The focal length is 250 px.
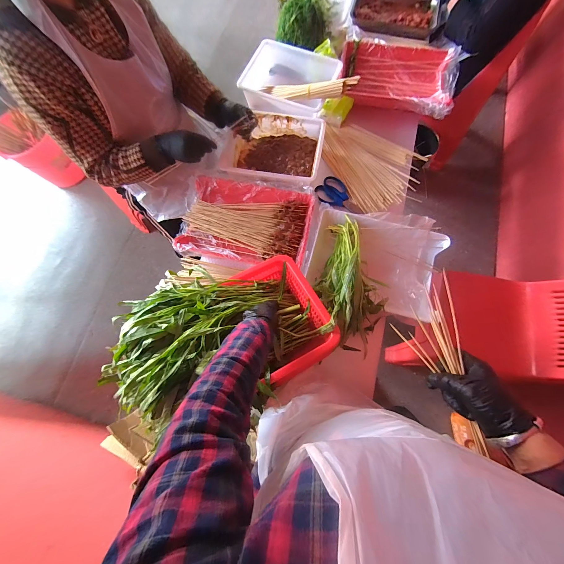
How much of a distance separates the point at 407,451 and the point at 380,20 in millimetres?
1485

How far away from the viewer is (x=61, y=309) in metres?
1.26

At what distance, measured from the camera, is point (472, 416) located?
12.59 inches

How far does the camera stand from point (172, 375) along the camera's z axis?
0.48 meters

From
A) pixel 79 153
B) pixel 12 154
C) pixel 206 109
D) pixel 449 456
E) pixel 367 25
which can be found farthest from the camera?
pixel 12 154

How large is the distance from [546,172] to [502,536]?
1.59 m

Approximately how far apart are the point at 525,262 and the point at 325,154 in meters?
1.03

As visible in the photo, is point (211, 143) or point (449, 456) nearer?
point (449, 456)

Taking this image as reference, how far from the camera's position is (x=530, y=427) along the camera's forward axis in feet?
0.91

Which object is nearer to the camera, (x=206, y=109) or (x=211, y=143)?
(x=211, y=143)

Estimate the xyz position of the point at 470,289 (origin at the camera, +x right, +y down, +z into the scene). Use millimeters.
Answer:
(733, 29, 965)

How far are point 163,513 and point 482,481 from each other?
228mm

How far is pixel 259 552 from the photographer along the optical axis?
14.5cm

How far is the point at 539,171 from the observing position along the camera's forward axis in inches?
46.03

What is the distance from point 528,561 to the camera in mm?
134

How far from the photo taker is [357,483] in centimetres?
16.0

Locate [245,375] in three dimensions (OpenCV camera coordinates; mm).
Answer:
(-52, 132, 353)

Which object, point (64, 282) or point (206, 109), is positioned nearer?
point (206, 109)

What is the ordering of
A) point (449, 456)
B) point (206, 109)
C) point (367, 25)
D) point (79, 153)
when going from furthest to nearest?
point (367, 25), point (206, 109), point (79, 153), point (449, 456)

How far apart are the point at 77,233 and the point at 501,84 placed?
2.70 meters

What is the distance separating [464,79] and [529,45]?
2.932 feet

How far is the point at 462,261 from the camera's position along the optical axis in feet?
4.13

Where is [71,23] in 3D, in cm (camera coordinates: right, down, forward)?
(-45.7, -56.1, 54.1)
